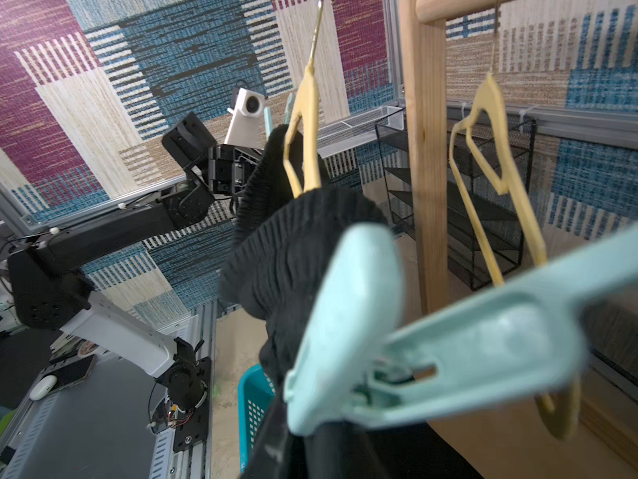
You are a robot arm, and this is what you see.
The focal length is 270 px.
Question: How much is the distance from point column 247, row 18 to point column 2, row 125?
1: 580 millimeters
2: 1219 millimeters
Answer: 1

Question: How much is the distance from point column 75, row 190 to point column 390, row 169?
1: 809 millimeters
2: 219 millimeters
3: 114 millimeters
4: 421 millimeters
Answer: 1

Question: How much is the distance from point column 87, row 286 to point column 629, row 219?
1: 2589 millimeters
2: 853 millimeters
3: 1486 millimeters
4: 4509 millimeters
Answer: 2

